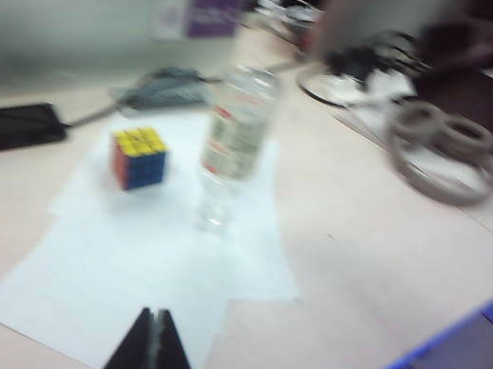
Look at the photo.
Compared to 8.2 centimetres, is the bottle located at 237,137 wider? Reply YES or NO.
NO.
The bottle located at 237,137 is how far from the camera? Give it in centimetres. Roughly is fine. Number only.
42
